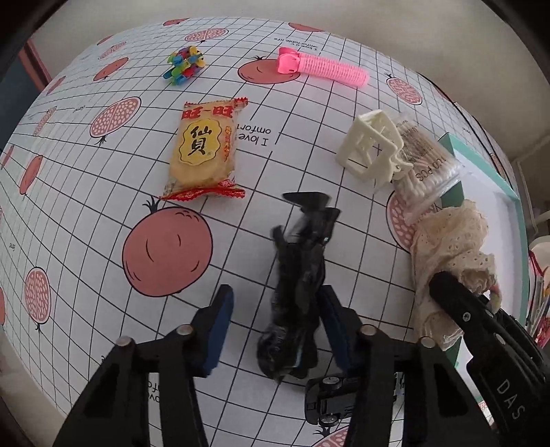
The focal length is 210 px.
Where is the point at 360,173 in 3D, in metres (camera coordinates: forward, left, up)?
(0.155, -0.071, 0.051)

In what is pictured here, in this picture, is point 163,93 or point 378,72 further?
point 378,72

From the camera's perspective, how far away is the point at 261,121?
164 millimetres

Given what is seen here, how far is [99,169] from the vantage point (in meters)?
0.14

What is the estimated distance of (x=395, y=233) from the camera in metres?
0.15

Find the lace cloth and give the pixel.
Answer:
[447,241]

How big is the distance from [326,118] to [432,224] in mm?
133

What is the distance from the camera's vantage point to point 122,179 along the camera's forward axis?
0.14 metres

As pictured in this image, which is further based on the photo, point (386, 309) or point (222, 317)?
point (386, 309)

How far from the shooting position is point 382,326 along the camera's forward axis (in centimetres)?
13.0

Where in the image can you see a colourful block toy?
(184, 65)

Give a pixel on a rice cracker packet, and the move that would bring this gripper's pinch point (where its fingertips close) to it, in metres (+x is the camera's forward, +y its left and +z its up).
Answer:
[203, 151], offset (-0.009, 0.044, 0.088)

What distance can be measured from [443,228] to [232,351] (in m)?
0.17

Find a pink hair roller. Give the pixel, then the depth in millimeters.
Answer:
(323, 67), 173 millimeters

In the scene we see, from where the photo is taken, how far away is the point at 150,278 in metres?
0.12

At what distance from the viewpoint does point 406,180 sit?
0.14 metres

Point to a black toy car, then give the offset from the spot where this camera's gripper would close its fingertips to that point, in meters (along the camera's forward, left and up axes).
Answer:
[330,395], offset (-0.038, -0.033, -0.057)

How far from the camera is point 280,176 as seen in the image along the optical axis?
0.496 ft

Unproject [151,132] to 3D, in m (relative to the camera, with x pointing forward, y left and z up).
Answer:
(0.154, 0.112, 0.096)

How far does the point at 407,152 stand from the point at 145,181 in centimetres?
21.4

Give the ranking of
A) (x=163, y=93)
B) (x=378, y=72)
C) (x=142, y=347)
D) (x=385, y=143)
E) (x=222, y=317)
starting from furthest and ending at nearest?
(x=378, y=72) → (x=163, y=93) → (x=385, y=143) → (x=222, y=317) → (x=142, y=347)

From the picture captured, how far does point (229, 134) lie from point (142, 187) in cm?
8.0

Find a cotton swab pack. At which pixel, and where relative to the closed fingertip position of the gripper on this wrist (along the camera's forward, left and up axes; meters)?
[423, 165], offset (0.004, -0.124, 0.093)
